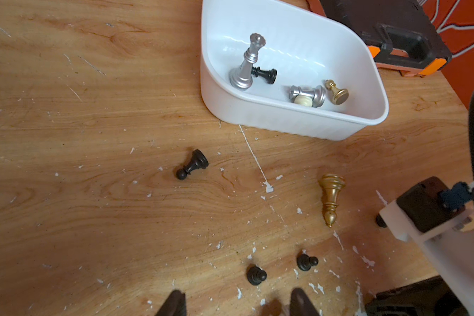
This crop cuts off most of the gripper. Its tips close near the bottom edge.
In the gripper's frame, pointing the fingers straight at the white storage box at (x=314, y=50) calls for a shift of 121 mm to the right and 70 mm up.
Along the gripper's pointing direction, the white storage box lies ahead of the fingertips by 344 mm.
